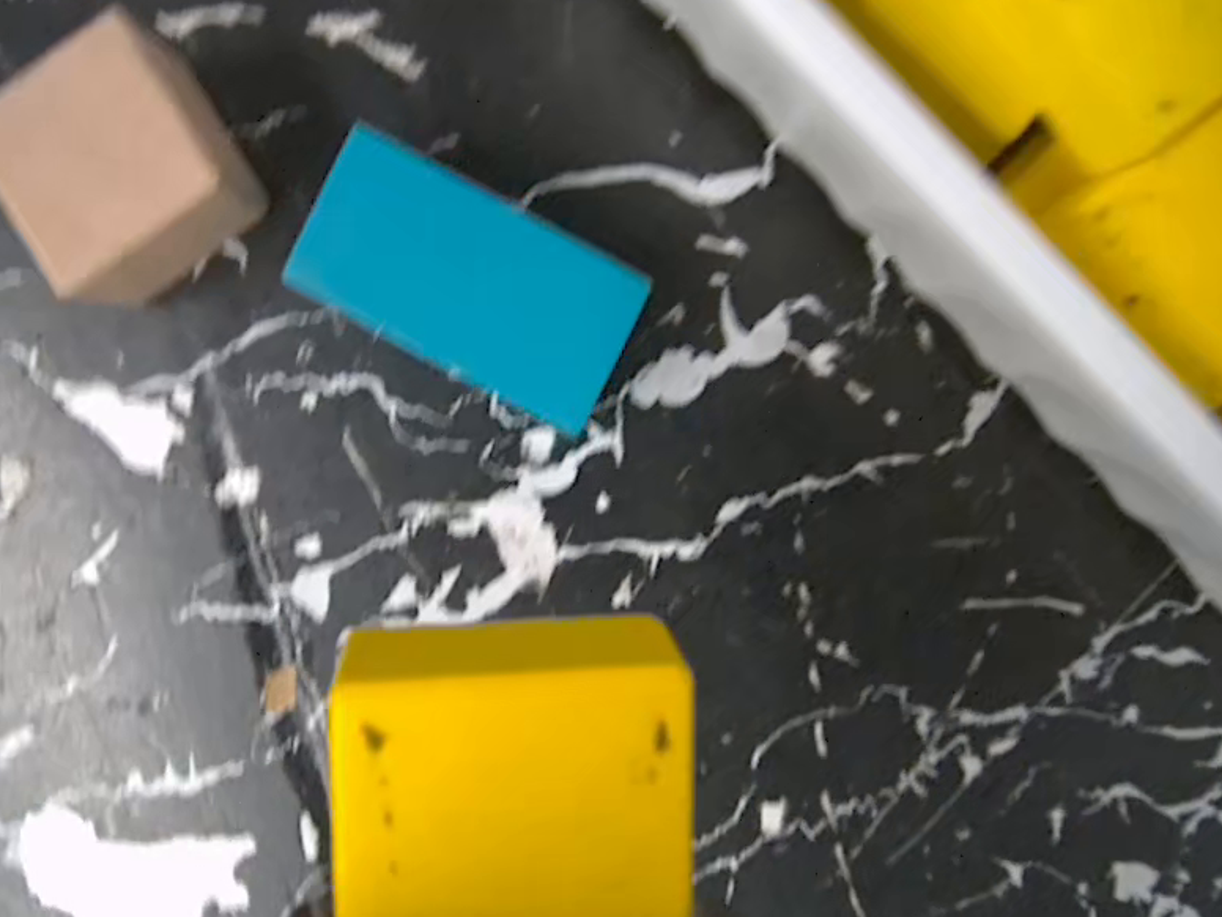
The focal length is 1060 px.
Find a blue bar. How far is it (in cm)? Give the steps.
Pixel: (422, 254)
Edges: (316, 201), (616, 361)
Size in pixels = √((616 − 316)² + (361 − 201)²) = 340 px
True size ≈ 5.0 cm
Distance = focal length × true size ÷ size in pixels = 1060 × 5.0 ÷ 340 = 15.6 cm
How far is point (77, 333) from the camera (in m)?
0.18
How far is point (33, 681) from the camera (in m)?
0.18
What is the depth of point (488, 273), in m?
0.16
